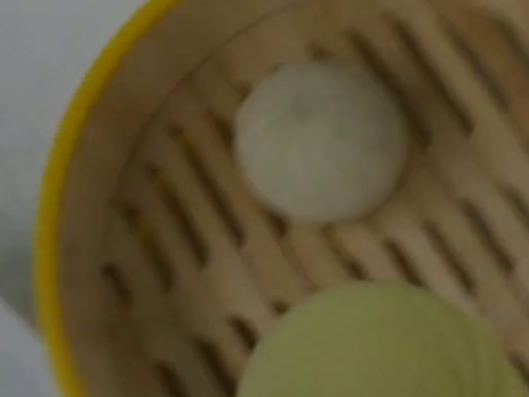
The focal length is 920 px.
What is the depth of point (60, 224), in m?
0.27
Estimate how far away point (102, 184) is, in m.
0.29
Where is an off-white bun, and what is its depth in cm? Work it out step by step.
Location: (318, 120)
Edge pixels: (234, 142), (408, 142)
Size in the image = 408 - 234 = 174 px
Actual size ≈ 5.3 cm
Depth = focal length * actual size / size in the image = 920 * 5.3 / 174 = 28.0 cm
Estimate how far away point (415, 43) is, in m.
0.31
